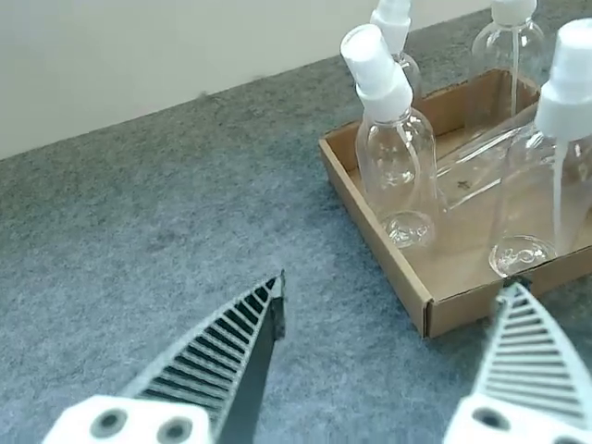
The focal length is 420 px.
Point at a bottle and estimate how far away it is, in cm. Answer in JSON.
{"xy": [395, 145], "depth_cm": 21.2}
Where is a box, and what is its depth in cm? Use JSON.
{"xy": [449, 298], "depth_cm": 19.9}
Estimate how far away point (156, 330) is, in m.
0.271
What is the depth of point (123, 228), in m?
0.343
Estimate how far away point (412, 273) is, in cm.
21.0
